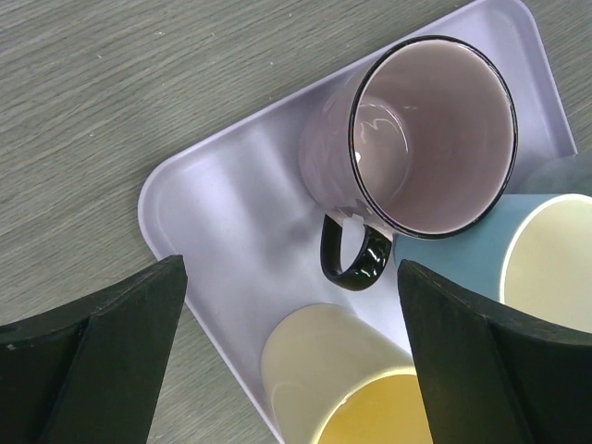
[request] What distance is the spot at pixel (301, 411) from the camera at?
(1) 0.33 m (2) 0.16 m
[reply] 2
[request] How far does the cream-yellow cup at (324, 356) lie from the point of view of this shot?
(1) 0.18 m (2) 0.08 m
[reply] 1
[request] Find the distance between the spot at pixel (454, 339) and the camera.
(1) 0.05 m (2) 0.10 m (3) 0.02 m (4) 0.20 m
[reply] 2
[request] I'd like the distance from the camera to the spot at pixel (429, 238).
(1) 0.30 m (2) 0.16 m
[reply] 2
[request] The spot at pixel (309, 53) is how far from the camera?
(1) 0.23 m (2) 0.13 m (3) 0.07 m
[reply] 1
